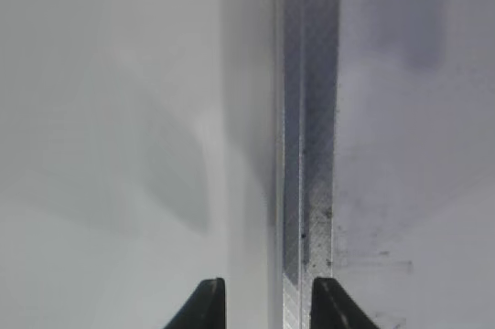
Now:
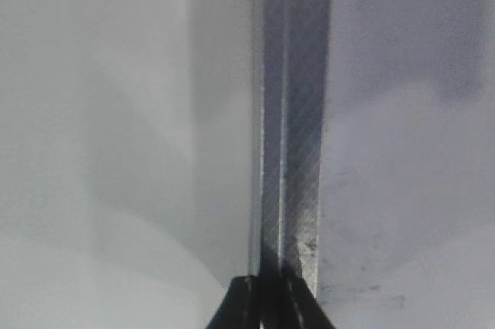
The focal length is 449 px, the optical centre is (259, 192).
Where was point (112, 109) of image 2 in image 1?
[155, 99]
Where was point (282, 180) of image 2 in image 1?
[301, 155]
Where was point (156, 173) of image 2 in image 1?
[191, 154]
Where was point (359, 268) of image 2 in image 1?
[370, 239]
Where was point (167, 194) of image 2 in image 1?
[201, 173]
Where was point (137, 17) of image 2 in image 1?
[177, 22]
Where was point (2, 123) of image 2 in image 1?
[64, 113]
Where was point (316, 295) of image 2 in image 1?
[332, 264]
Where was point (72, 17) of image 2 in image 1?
[124, 23]
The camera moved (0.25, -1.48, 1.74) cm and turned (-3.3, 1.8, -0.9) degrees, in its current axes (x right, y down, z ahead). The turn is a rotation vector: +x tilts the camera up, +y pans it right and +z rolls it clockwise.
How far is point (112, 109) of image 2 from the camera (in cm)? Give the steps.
In image 1: (155, 99)
Lens distortion: small
Corrected for the turn = (155, 99) rotated by (3.3, -1.8, 0.9) degrees = (140, 69)
Parallax in y = 69 - 109 = -40 px
Pixels from centre = 69 - 192 = -123 px
Depth = (focal length · move down - pixels from centre · move ahead) / parallax = (449 · (-1.48) - (-123) · 1.74) / (-40) = (-664.52 - (-214.02)) / (-40) = -450.5 / (-40) = 11.3 cm
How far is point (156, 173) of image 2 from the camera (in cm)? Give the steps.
In image 1: (191, 154)
Lens distortion: small
Corrected for the turn = (191, 154) rotated by (3.3, -1.8, 0.9) degrees = (177, 126)
Parallax in y = 126 - 173 = -47 px
Pixels from centre = 126 - 192 = -66 px
Depth = (focal length · move down - pixels from centre · move ahead) / parallax = (449 · (-1.48) - (-66) · 1.74) / (-47) = (-664.52 - (-114.84)) / (-47) = -549.68 / (-47) = 11.7 cm
